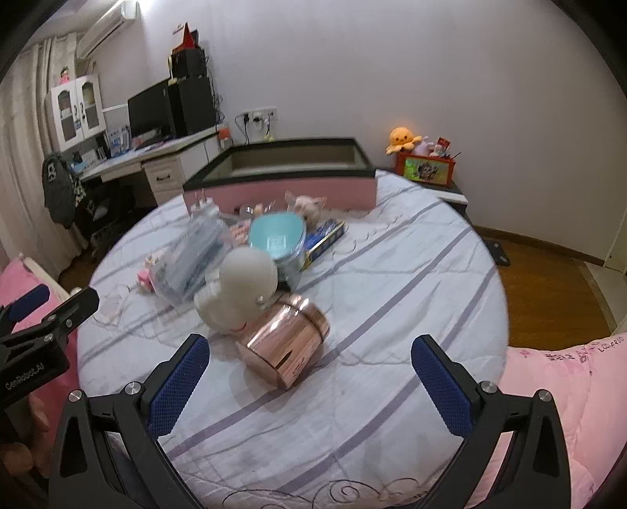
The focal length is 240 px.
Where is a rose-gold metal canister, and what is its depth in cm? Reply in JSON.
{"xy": [279, 343], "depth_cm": 13.8}
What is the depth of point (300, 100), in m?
1.179
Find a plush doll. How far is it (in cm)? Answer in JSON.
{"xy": [401, 138], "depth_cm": 106.5}
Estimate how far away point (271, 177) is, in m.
0.296
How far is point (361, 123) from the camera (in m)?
1.204
